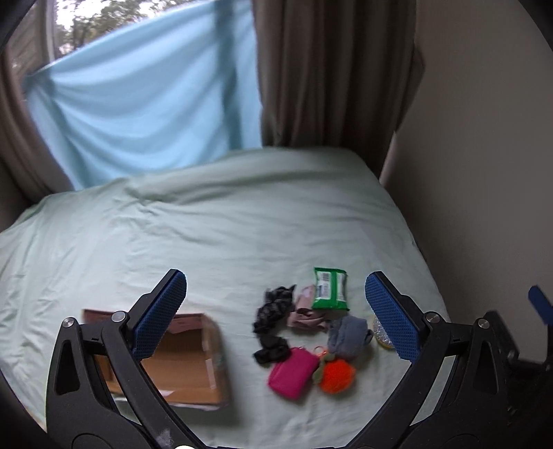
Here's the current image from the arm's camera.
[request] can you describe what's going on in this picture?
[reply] a robot's black gripper is reaching over a surface covered with a pale cloth, with an open brown box on the left and a small pile of colourful items near the middle. behind it there's a window with dark curtains and a light blue cloth hanging across it, and a plain wall on the right.
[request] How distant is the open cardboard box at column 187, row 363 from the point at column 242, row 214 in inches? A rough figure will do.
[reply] It comes to 15 inches.
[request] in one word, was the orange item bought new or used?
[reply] unknown
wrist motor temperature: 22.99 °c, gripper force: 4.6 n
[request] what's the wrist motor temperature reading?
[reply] the wrist motor is at 22.99 °c.
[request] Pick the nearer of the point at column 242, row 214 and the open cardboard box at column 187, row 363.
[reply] I'd say the open cardboard box.
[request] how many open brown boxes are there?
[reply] just one
